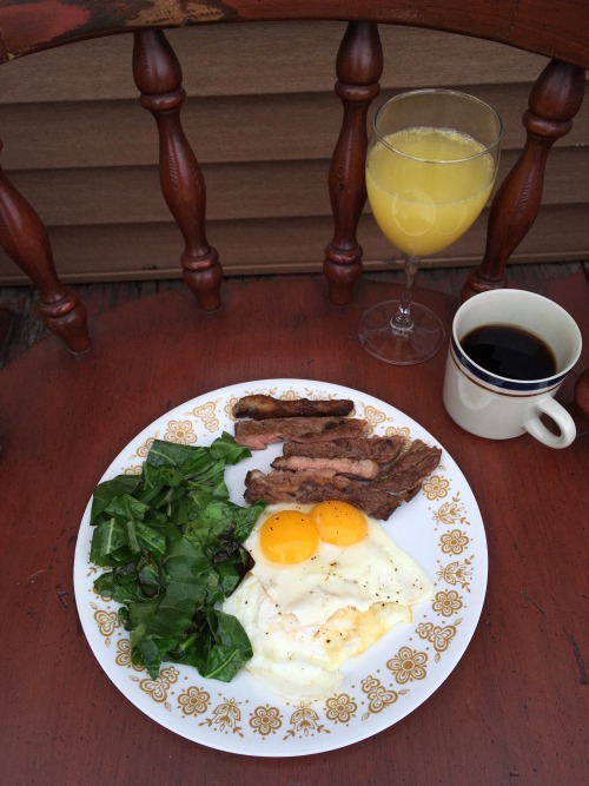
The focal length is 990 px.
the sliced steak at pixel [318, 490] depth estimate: 67.0cm
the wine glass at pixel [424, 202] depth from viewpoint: 65.3cm
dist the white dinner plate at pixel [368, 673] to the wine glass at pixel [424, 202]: 30.1cm
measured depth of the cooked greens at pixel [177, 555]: 62.0cm
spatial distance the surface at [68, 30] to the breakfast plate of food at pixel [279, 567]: 36.3cm
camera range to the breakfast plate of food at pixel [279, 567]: 65.1cm
